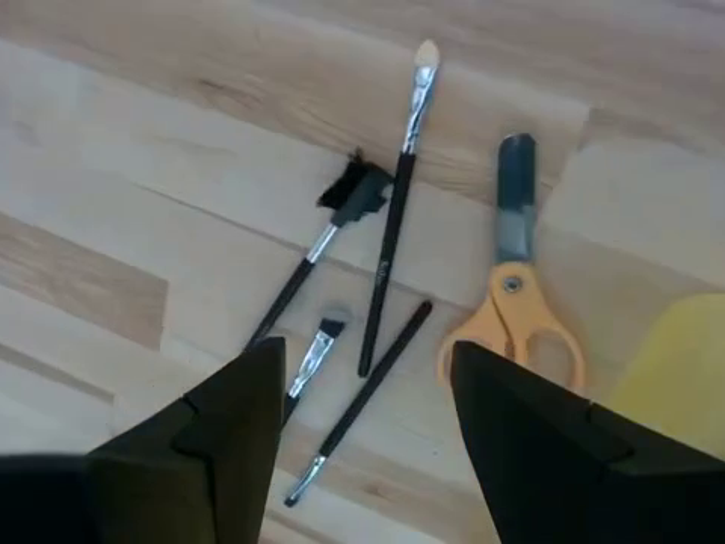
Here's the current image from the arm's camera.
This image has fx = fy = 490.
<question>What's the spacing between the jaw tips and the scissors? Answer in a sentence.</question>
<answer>The scissors lies roughly 10.9 centimeters from the fingertips.</answer>
